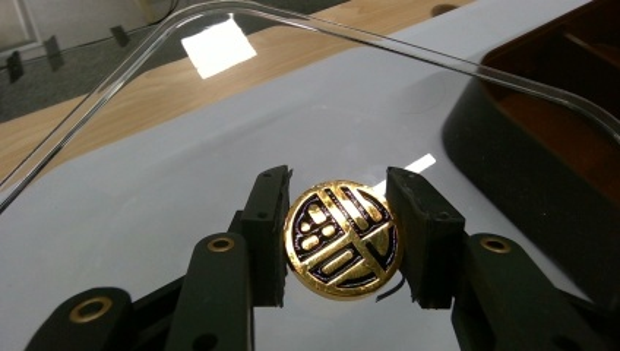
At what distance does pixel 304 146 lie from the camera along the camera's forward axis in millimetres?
253

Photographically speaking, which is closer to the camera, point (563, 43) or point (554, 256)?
point (554, 256)

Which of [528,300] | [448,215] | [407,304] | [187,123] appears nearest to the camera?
[528,300]

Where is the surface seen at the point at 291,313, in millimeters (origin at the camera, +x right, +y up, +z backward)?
(-11, -83, -190)

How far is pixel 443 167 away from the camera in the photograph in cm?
25.0

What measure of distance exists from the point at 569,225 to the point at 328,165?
0.160m

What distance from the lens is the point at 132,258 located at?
204mm

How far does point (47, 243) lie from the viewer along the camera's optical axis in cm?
20.7

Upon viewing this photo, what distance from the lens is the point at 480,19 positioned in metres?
0.360

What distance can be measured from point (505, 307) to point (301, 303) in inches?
6.18

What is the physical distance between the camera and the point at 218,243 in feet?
0.231

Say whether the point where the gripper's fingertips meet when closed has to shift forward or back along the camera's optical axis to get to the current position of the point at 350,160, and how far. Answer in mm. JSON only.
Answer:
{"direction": "forward", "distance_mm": 135}

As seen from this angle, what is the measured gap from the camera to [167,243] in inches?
8.25

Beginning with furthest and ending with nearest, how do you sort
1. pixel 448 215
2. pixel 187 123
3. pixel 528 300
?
pixel 187 123 → pixel 448 215 → pixel 528 300

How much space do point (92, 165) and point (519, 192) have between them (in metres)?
0.309

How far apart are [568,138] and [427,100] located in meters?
0.124

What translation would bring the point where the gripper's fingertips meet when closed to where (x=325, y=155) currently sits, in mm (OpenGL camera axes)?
(2, 23, -136)

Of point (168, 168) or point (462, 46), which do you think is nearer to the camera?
point (168, 168)

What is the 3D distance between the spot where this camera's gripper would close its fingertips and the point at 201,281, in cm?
6.4

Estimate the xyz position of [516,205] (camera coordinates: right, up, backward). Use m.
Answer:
(0.145, -0.021, -0.220)

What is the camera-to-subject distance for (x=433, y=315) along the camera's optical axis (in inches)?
7.61

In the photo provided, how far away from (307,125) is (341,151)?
0.037 meters

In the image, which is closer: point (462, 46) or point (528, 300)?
point (528, 300)

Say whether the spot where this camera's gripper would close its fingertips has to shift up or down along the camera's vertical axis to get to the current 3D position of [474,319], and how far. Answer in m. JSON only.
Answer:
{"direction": "down", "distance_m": 0.023}

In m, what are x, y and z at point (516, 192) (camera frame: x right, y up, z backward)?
(0.143, -0.011, -0.217)

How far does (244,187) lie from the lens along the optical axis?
233mm

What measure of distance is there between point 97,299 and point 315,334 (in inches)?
5.98
